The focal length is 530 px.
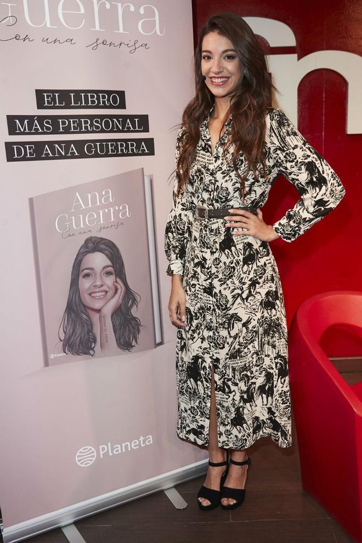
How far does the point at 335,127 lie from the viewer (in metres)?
3.15

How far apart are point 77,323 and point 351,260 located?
2.01 m

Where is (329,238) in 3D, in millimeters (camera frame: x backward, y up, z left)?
(-3334, 204, -932)

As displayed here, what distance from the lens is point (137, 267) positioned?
216 centimetres

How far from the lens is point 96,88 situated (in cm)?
194

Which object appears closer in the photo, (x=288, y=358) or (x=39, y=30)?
(x=39, y=30)

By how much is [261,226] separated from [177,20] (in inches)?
34.2

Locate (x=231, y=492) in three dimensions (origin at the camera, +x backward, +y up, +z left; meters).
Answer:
(-2.27, -0.94, -0.21)

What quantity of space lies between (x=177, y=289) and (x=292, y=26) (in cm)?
177

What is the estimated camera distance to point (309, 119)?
3.12 m

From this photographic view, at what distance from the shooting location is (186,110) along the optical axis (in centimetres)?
210

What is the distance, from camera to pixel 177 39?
2080mm

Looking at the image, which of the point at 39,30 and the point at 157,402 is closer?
the point at 39,30

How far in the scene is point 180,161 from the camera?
81.5 inches

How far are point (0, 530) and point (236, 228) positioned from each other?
125 centimetres

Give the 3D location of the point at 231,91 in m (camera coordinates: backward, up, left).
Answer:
(-1.97, 0.66, -0.19)

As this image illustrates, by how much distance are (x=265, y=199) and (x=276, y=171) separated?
0.13 m

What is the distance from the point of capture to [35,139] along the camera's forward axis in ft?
6.10

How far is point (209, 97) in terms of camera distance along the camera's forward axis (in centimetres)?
208

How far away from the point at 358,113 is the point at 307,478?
203 centimetres

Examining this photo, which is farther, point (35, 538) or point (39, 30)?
point (35, 538)
